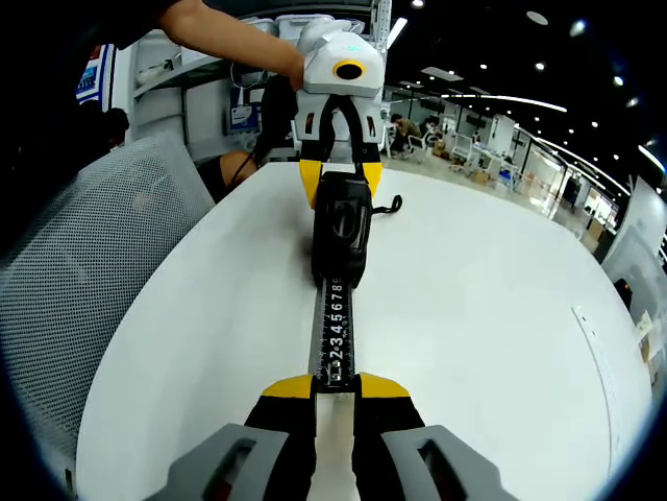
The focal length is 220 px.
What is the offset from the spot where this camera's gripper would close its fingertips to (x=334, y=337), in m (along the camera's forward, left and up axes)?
(0.012, 0.006, 0.015)

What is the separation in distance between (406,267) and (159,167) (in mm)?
364

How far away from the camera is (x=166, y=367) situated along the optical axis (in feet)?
0.379

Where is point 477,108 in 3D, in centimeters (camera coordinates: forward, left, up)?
(360.1, -351.5, 392.1)

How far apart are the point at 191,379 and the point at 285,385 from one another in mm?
88

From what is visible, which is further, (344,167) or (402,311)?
(344,167)

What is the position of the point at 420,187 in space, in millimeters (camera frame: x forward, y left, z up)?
(429, -179, 167)

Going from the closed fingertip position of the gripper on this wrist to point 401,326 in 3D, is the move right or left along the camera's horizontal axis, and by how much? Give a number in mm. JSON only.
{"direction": "right", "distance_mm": 48}

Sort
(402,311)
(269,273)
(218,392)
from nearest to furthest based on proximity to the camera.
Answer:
(218,392) → (402,311) → (269,273)

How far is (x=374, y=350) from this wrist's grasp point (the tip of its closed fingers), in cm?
3.3

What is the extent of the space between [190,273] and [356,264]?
169mm

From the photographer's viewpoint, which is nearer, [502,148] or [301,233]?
[301,233]

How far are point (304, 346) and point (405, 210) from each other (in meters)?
0.263

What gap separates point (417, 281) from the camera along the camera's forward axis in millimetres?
208

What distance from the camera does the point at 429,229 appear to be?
288 mm

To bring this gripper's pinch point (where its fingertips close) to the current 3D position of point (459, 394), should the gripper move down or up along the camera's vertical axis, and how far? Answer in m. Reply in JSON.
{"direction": "down", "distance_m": 0.031}

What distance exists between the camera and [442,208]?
1.159ft

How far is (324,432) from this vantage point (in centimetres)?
10.3

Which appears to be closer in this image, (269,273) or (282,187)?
(269,273)

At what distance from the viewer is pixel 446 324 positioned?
169mm

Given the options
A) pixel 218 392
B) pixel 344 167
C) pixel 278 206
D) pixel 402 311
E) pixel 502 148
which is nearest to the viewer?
pixel 218 392

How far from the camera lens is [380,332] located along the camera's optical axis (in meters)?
0.162

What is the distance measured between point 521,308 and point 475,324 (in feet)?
0.279

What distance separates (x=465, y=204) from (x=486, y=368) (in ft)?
1.197

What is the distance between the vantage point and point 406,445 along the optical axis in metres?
0.043

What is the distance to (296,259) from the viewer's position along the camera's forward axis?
22.3 centimetres

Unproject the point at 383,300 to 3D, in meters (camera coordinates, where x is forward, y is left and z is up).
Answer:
(0.188, -0.040, -0.030)
